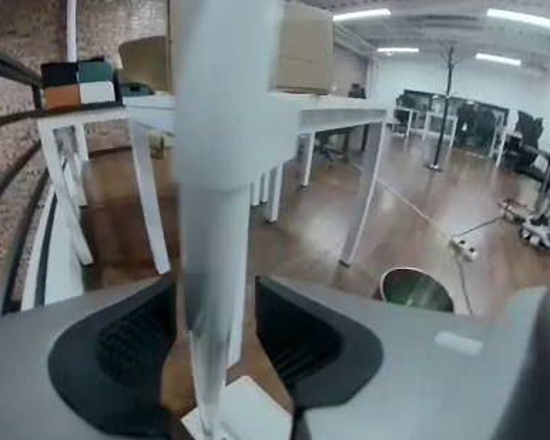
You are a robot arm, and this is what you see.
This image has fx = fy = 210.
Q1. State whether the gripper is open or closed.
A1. Open

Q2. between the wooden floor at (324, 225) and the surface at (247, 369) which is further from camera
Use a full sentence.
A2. For the wooden floor at (324, 225) versus the surface at (247, 369), the deeper object is the wooden floor at (324, 225).

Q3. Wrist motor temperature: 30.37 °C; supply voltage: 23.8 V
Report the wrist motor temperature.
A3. The wrist motor temperature is 30.37 °C.

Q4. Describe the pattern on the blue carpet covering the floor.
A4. There is no blue carpet; the floor is shiny brown and looks like wood.

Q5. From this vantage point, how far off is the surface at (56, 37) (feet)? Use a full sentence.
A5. The surface at (56, 37) sits 3.1 feet from the camera.

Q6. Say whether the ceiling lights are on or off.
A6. On

